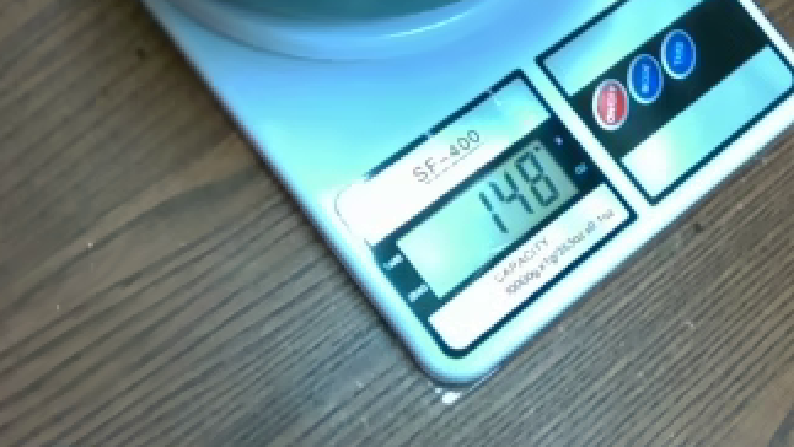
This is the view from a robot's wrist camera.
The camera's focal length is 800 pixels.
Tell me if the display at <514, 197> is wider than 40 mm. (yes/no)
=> no
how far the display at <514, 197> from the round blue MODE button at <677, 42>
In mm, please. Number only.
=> 73
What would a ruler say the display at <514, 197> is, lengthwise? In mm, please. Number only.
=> 52
